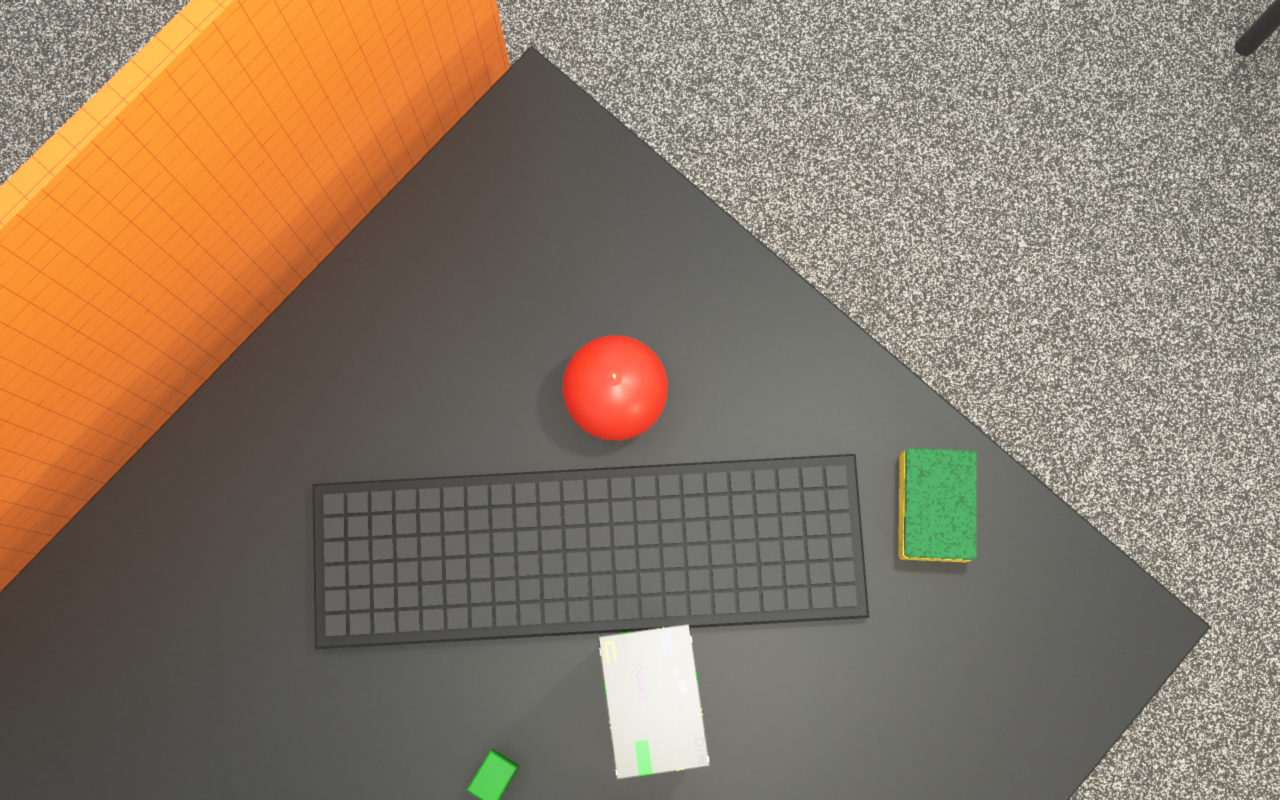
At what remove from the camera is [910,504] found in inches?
44.70

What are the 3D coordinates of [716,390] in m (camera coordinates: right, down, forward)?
(0.062, -0.008, 1.183)

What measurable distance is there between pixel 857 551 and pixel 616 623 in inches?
7.80

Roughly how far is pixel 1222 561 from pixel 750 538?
0.984 m

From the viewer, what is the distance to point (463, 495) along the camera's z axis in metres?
1.151

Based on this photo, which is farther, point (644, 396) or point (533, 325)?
point (533, 325)

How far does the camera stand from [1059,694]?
3.739 feet

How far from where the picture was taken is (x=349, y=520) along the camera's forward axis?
114.7 cm

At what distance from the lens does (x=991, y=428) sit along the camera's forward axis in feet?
6.227

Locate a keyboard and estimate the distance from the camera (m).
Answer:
(587, 551), 1.146 m

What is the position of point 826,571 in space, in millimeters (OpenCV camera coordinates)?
(146, 135, 1140)

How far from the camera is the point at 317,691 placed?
3.739 ft

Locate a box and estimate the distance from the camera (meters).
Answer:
(653, 701), 0.975 meters

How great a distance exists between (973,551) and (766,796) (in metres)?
0.249

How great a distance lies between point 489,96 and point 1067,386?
3.269ft

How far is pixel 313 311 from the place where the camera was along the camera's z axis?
119.5cm

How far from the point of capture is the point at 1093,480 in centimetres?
188.6
